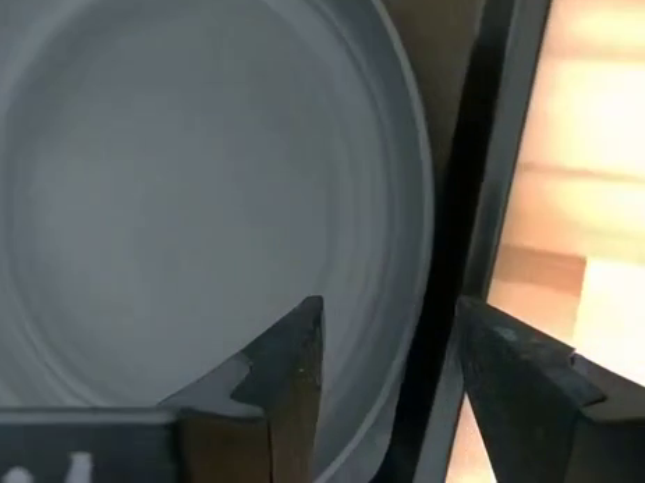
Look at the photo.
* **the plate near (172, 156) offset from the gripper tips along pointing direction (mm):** 92
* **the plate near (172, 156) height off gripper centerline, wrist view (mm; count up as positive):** 20
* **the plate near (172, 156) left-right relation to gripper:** left
